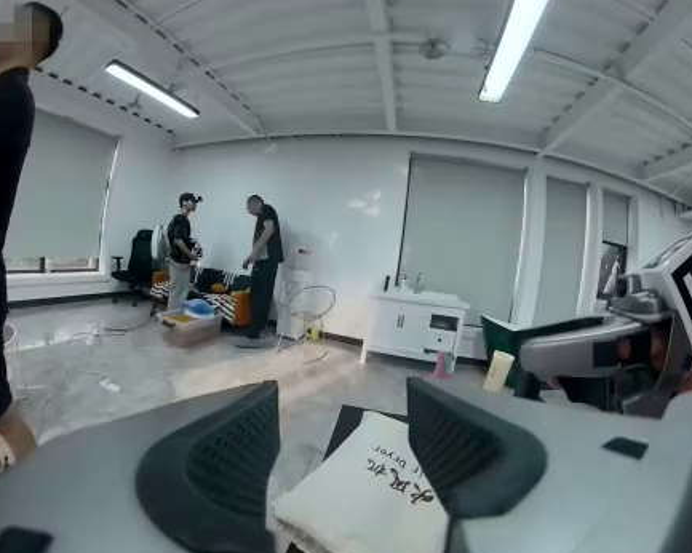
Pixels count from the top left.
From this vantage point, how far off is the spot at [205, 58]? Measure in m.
1.581
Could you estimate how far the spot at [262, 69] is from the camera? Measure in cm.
182.3
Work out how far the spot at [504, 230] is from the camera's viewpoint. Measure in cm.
262.5
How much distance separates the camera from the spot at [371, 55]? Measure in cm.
157.4
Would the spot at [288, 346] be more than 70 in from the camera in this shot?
yes
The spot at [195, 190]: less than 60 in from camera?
no
